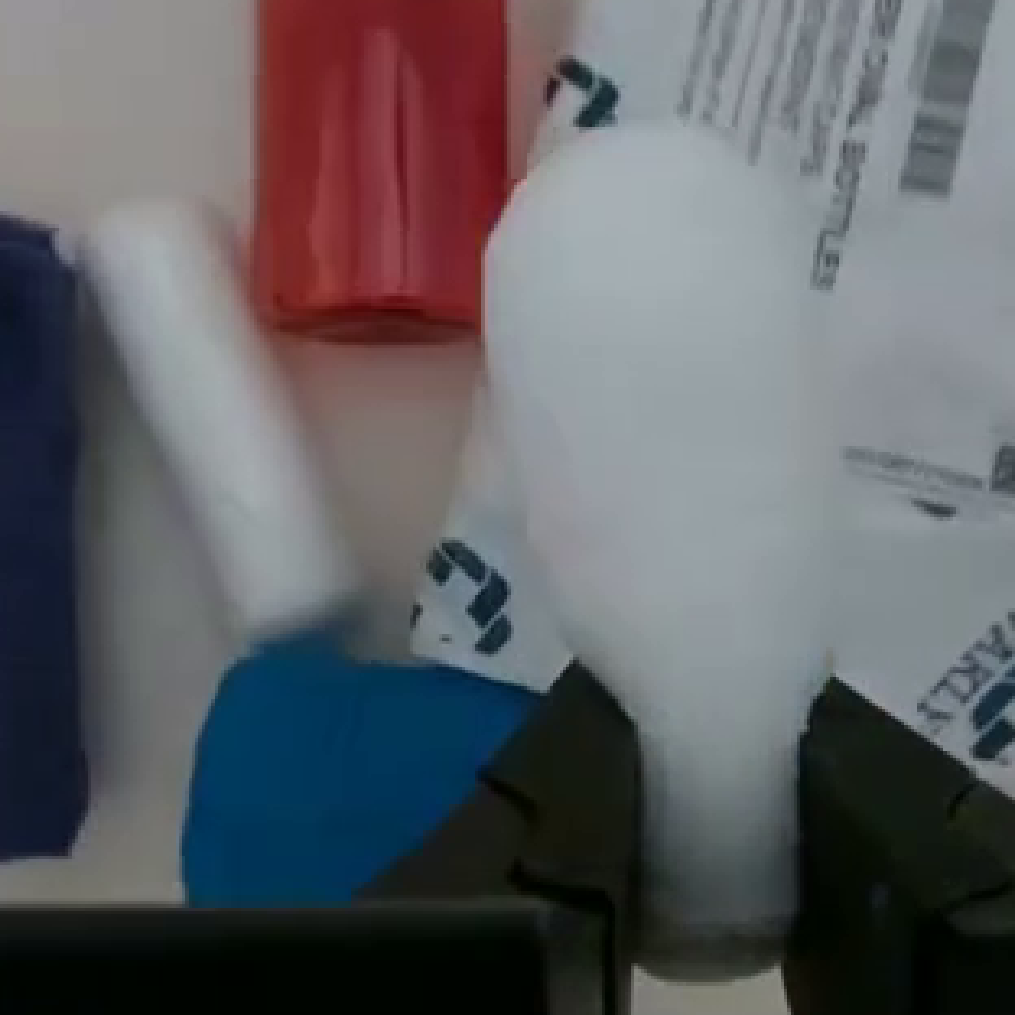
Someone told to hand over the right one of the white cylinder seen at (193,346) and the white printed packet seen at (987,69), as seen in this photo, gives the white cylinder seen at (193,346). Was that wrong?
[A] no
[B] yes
B
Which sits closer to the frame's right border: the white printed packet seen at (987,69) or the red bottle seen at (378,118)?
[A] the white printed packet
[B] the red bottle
A
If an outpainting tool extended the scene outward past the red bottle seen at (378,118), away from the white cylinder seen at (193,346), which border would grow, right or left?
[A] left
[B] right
B
